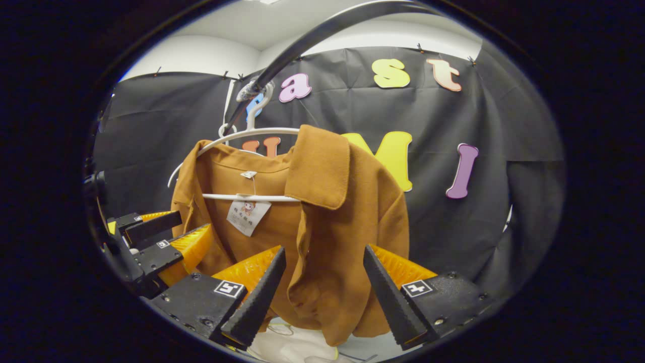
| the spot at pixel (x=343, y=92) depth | 0.714 m. |
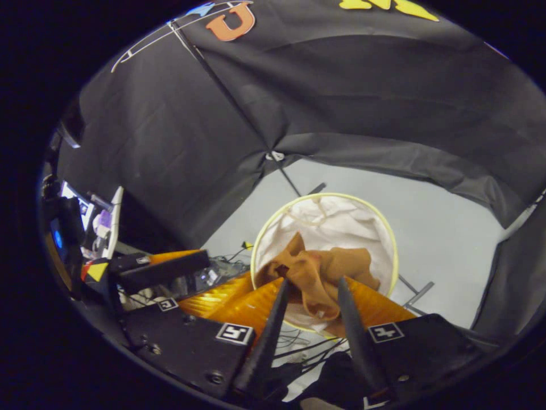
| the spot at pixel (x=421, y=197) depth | 0.653 m. |
